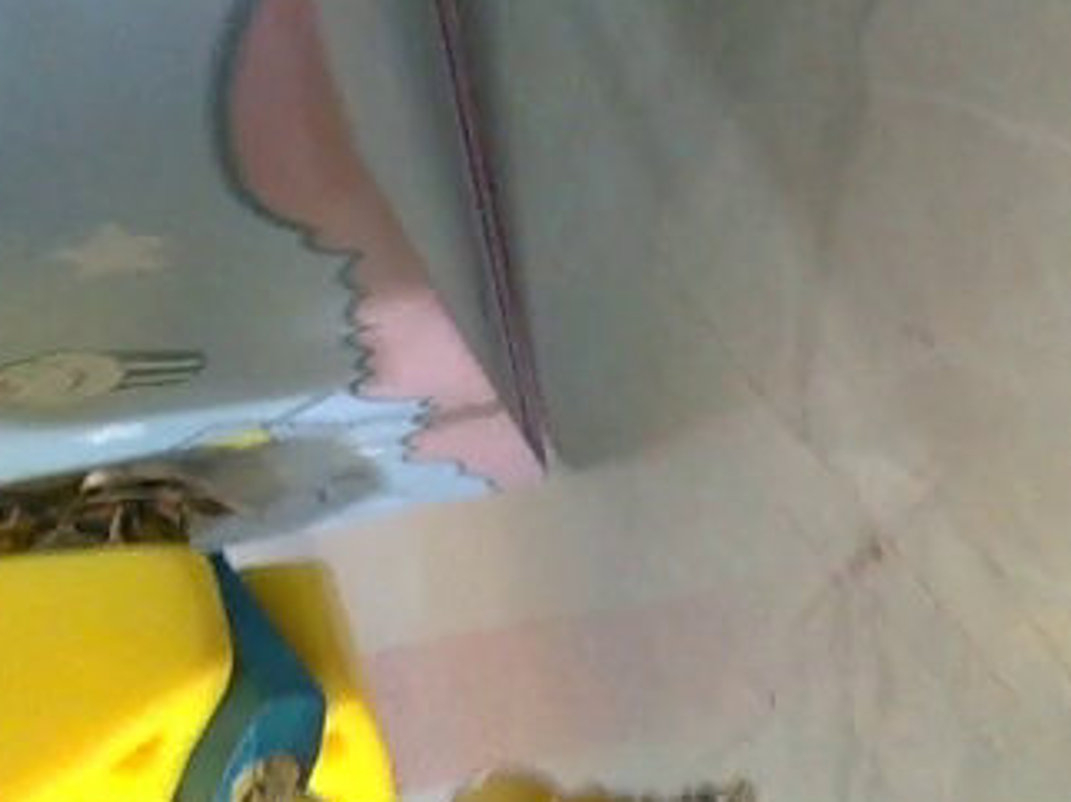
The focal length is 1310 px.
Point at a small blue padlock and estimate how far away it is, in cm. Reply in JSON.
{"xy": [251, 697], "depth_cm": 13.2}
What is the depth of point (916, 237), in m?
0.111
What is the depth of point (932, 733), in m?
0.122
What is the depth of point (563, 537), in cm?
23.4
